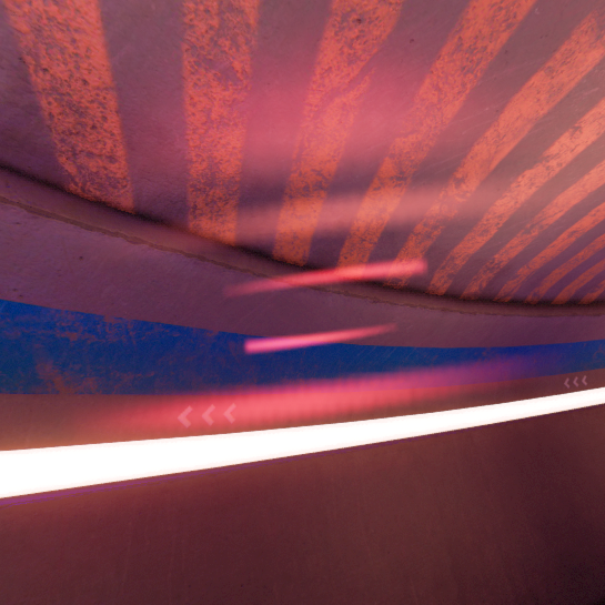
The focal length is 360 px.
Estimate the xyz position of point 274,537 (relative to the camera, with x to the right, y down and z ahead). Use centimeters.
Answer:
(-62, 547, 815)

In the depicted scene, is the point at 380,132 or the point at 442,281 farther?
the point at 442,281

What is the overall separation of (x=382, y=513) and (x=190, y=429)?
6.18 metres

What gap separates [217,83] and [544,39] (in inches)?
176

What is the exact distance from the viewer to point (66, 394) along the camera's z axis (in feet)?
21.1

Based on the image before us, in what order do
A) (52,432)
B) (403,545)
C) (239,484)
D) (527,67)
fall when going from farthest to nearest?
(403,545) > (239,484) > (52,432) > (527,67)

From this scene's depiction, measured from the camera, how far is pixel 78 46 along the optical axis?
13.7 feet

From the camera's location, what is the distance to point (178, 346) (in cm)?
747

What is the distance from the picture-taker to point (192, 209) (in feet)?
20.5

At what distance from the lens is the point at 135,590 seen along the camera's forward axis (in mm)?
6325

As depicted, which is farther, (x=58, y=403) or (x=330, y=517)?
(x=330, y=517)

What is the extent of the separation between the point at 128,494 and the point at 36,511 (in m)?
1.38

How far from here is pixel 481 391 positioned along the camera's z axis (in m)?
13.4

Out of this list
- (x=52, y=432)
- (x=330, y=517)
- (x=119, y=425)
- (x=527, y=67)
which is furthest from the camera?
(x=330, y=517)

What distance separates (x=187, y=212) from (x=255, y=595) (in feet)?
25.8

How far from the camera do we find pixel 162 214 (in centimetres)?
614

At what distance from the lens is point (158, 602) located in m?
6.43

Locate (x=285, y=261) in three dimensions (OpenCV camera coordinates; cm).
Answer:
(-34, -89, 787)

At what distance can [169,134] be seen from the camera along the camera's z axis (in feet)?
17.1

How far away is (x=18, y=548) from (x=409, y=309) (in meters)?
9.33

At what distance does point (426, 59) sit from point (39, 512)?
9128 mm

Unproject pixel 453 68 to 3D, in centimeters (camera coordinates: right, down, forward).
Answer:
(217, -333, 503)

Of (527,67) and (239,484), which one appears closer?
(527,67)
